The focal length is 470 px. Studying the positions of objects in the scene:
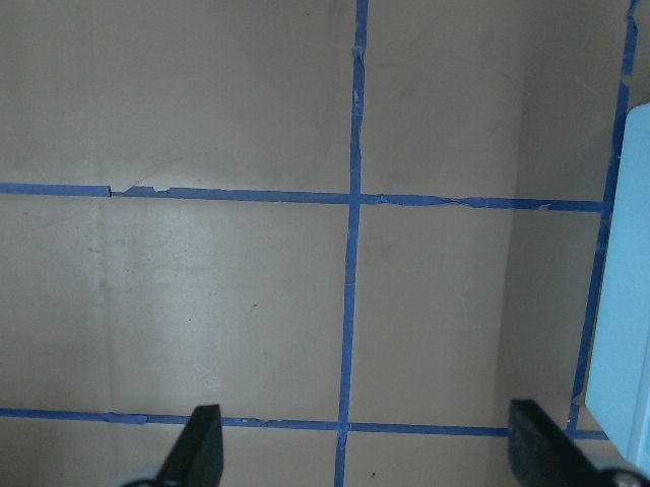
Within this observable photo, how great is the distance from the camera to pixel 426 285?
18.18 inches

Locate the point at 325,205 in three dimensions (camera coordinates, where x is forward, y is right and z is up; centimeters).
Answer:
(44.7, -0.2, 3.6)

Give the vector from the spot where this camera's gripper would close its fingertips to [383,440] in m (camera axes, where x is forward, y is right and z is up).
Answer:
(0.338, 0.048, -0.151)

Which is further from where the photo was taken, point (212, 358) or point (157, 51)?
point (212, 358)

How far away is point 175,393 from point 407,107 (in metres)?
0.37

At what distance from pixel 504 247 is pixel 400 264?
100 millimetres

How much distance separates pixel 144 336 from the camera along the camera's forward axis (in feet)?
1.57

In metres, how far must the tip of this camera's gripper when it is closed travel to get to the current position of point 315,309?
0.31

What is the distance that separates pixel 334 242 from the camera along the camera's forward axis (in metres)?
0.46

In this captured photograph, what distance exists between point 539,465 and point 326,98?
1.188ft

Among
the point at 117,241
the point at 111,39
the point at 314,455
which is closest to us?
the point at 111,39

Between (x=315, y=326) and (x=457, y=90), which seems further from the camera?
(x=315, y=326)

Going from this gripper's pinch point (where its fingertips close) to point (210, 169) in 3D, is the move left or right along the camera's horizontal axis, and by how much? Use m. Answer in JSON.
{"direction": "left", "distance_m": 0.121}

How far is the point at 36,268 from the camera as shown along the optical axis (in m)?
0.47

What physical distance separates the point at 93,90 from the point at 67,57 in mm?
36

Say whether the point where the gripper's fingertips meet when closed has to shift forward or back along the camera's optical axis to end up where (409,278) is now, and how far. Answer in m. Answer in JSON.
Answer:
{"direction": "forward", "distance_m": 0.300}

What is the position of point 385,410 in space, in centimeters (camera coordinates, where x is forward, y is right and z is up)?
(49.0, 6.0, -17.3)

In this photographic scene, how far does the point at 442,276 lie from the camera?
46.0cm

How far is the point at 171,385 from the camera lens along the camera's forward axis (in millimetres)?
489

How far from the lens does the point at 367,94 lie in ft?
1.40

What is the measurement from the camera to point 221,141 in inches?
17.19

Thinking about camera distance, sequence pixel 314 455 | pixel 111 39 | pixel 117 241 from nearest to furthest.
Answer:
pixel 111 39 → pixel 117 241 → pixel 314 455

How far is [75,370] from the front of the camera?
488 mm

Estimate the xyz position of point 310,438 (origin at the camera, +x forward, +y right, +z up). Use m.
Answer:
(0.499, -0.018, -0.207)

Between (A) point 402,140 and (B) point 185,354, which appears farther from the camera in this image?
(B) point 185,354

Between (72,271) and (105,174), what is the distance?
0.10m

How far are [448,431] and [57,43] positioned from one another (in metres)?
0.53
